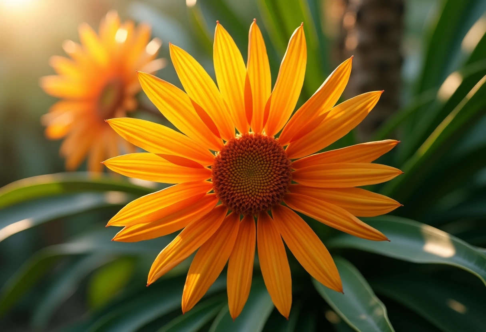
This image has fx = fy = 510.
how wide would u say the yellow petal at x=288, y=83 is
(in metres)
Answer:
0.009 m
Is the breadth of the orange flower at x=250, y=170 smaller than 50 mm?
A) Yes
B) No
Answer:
B)
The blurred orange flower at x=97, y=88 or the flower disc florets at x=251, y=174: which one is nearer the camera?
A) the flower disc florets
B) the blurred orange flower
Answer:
A)
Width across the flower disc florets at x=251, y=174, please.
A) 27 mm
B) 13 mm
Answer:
A)
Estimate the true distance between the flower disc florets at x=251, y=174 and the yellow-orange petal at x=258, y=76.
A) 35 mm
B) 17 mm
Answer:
A)
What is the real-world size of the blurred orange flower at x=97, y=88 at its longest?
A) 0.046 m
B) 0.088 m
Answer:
B)
